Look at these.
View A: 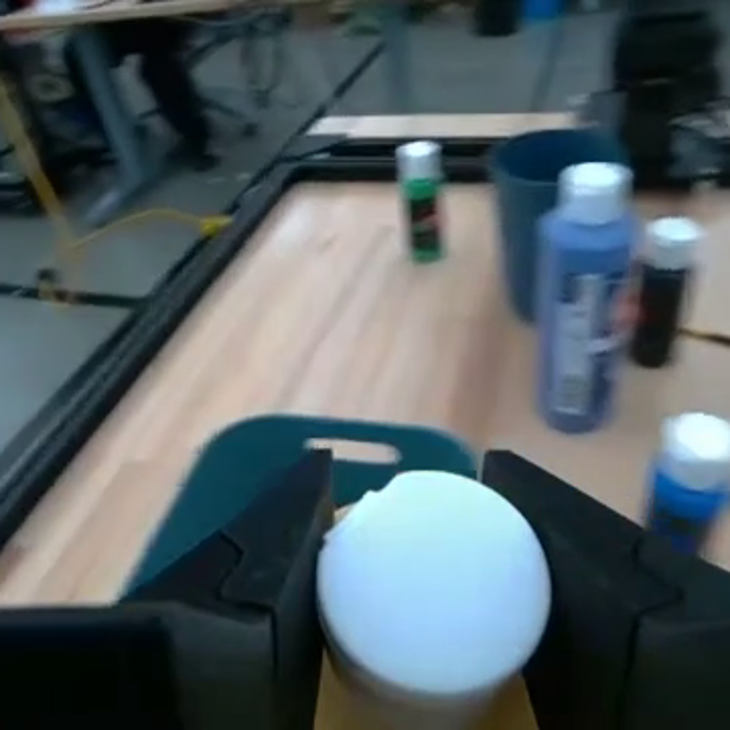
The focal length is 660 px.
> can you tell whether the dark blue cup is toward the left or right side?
right
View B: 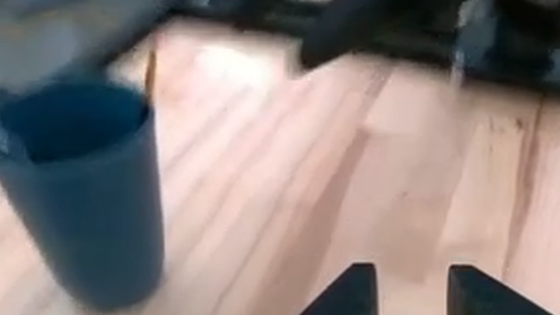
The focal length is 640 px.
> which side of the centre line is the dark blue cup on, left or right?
left
